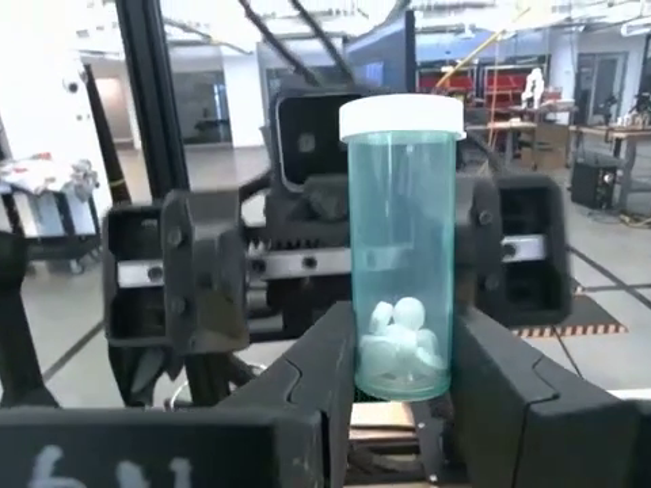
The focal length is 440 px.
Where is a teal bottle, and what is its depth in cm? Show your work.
Pixel: (402, 244)
Endpoints: (402, 94), (402, 400)
Apparent span = 400 − 94 = 306 px
Actual span ≈ 6.6 cm
Distance from the camera = focal length × actual span ÷ apparent span = 440 × 6.6 ÷ 306 = 9.5 cm
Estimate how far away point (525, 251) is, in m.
0.18
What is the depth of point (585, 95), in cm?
450.0
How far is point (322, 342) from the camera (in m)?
0.08
